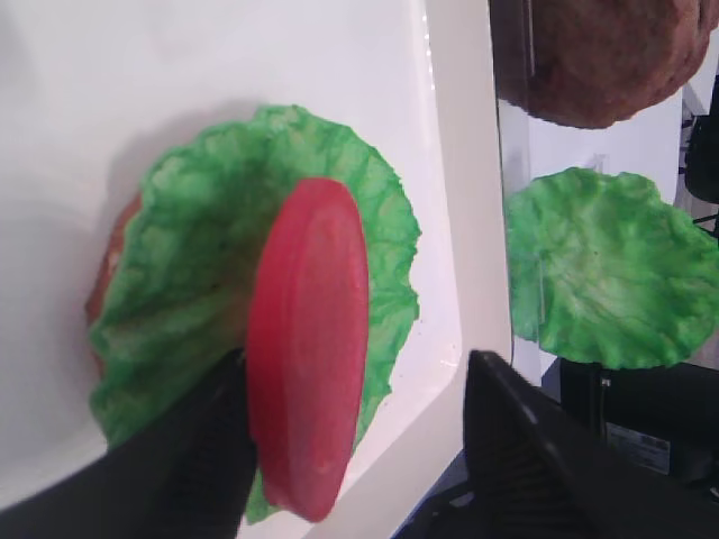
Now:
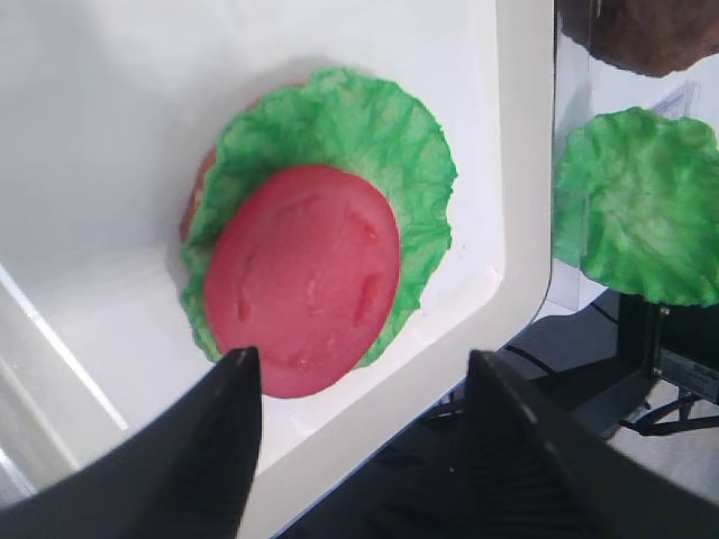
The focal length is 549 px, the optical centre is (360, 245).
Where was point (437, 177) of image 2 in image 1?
[400, 236]
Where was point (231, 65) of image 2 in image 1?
[158, 101]
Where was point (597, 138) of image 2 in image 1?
[537, 202]
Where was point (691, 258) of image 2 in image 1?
[648, 317]
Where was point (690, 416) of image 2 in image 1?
hidden
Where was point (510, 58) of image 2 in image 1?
[453, 117]
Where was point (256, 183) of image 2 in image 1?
[195, 239]
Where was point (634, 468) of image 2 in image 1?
on the gripper
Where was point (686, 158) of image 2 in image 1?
[631, 213]
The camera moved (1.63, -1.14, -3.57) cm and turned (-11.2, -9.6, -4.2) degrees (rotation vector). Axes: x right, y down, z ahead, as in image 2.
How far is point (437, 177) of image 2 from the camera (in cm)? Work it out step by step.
In image 1: (400, 236)
Lens distortion: small
Without the rotation = (400, 236) rotated by (11.2, 9.6, 4.2) degrees = (501, 132)
Parallax in x = 501 - 437 = 64 px
Pixels from centre = 501 - 360 = 141 px
Depth = (focal length · move right - pixels from centre · move ahead) / parallax = (549 · 1.63 - 141 · (-3.57)) / 64 = (894.87 - (-503.37)) / 64 = 1398.24 / 64 = 21.8 cm
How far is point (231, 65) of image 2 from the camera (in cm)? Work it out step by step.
In image 1: (158, 101)
Lens distortion: small
Without the rotation = (158, 101) rotated by (11.2, 9.6, 4.2) degrees = (262, -24)
Parallax in y = -24 - 65 = -89 px
Pixels from centre = -24 - 245 = -269 px
Depth = (focal length · move down - pixels from centre · move ahead) / parallax = (549 · (-1.14) - (-269) · (-3.57)) / (-89) = (-625.86 - 960.33) / (-89) = -1586.19 / (-89) = 17.8 cm
